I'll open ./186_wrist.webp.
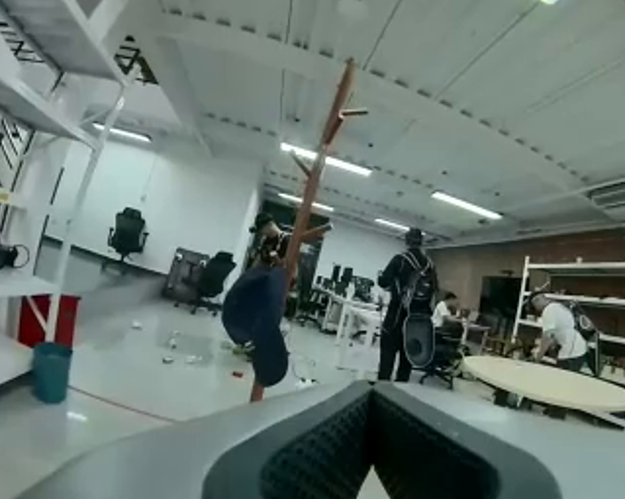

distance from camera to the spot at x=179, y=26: 2.18 m
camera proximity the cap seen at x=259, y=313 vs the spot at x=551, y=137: the cap seen at x=259, y=313
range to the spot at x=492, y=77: 1.85 m
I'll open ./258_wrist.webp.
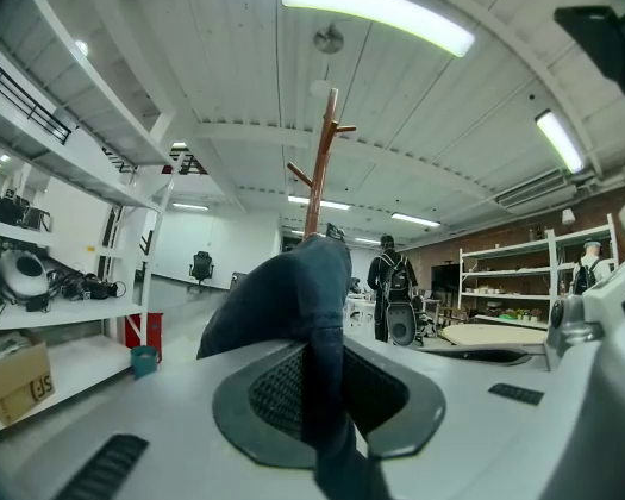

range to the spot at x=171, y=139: 1.57 m
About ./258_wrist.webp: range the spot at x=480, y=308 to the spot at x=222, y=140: 5.82 m
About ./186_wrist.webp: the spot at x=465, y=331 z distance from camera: 4.40 m
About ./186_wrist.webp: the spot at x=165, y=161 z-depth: 4.83 m
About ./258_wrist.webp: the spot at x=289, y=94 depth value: 1.56 m
